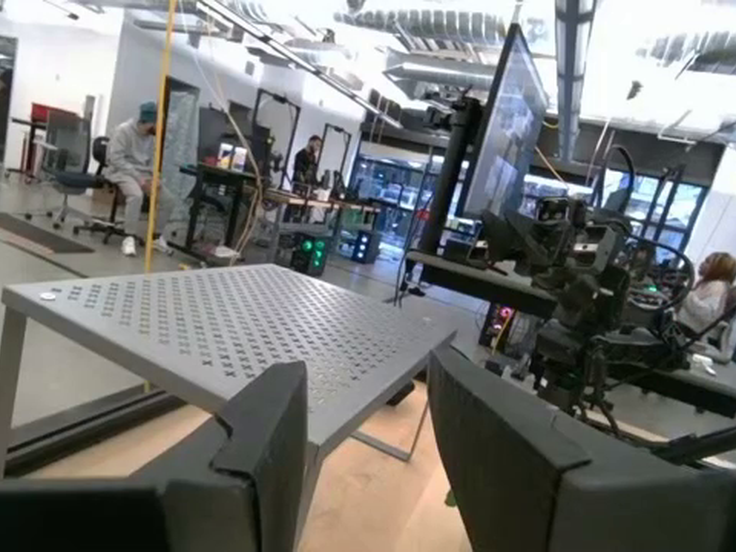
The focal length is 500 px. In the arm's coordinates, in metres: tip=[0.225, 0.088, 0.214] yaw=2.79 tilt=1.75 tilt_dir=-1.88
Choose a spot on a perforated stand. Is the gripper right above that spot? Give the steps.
Perforated stand: at (224, 325)
Going straight down, the gripper lands: below the image
Offset right in the image ≈ -0.060 m
Offset up in the image ≈ 0.227 m
Image right, in the arm's axes = (cos(yaw), sin(yaw)) = (cos(2.79), sin(2.79)) = (-0.939, 0.344)
Image up, in the arm's axes = (-sin(yaw), cos(yaw)) = (-0.344, -0.939)
Move = offset right × image right + offset up × image up = -0.060 × (-0.939, 0.344) + 0.227 × (-0.344, -0.939) = (-0.022, -0.234) m
Goal = tip + move = (0.225, 0.088) + (-0.022, -0.234) = (0.203, -0.146) m
Length of the move = √((-0.022)² + (-0.234)²) = 0.235 m
Lined up (within 0.02 m)? 0.235 ≥ 0.02, so no
